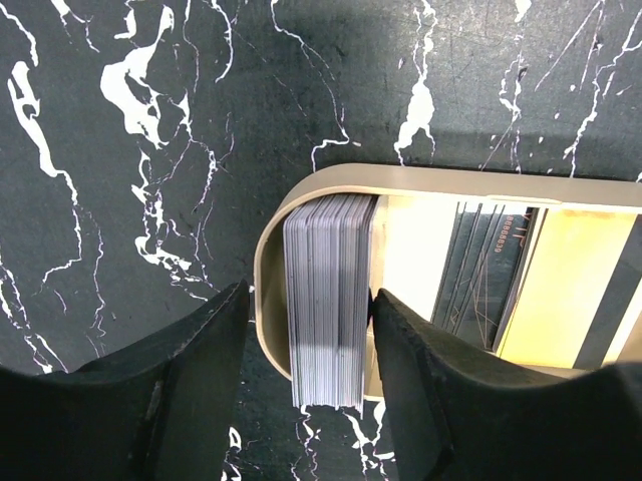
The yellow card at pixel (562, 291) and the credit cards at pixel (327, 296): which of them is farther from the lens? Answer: yellow card
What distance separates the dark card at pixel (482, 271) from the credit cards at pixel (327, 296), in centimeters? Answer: 9.2
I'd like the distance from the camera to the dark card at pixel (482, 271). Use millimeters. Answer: 187
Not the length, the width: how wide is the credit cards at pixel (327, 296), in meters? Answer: 0.027
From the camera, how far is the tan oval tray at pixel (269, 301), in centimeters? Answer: 15.8
